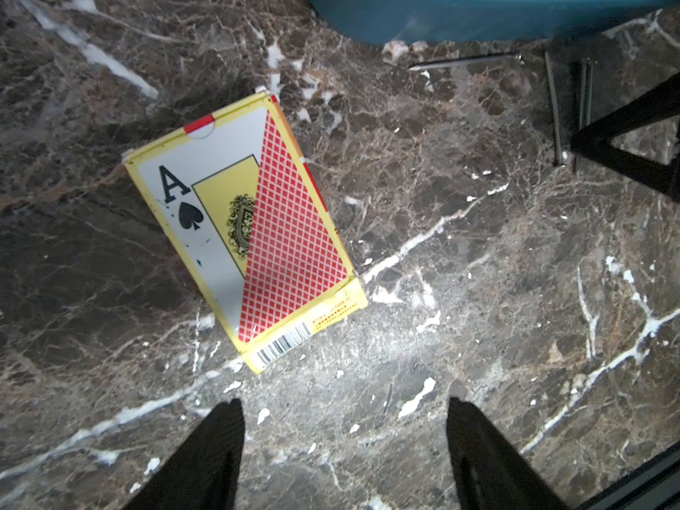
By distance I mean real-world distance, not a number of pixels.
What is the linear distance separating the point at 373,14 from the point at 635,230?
0.256 m

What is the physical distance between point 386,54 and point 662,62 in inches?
9.13

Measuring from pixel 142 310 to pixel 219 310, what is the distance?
0.132 feet

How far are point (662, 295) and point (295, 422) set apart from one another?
1.009 ft

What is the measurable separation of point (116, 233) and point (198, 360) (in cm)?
6.8

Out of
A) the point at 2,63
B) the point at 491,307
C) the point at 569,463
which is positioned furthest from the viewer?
the point at 569,463

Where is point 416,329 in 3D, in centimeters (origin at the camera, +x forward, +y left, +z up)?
(19.4, -4.7, -4.2)

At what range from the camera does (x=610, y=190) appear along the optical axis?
226mm

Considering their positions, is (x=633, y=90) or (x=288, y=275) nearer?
(x=288, y=275)

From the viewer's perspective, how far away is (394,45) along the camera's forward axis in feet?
0.550

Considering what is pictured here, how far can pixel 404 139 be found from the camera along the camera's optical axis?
0.176m

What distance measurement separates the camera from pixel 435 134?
0.595ft

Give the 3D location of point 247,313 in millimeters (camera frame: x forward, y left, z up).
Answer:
(145, 41, -24)

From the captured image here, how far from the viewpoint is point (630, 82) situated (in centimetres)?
22.0

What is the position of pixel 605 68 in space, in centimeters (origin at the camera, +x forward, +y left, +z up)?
(21.2, -18.9, 12.4)

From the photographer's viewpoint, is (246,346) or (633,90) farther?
(633,90)

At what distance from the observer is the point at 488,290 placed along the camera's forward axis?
20.6 centimetres

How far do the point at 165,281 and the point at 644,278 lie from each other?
34.1 centimetres

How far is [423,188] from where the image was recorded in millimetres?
183

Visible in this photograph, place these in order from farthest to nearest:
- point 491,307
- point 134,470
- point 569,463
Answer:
1. point 569,463
2. point 491,307
3. point 134,470

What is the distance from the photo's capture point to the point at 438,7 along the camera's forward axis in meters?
0.113

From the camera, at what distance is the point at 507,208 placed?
0.663 feet

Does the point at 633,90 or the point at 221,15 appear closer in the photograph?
the point at 221,15
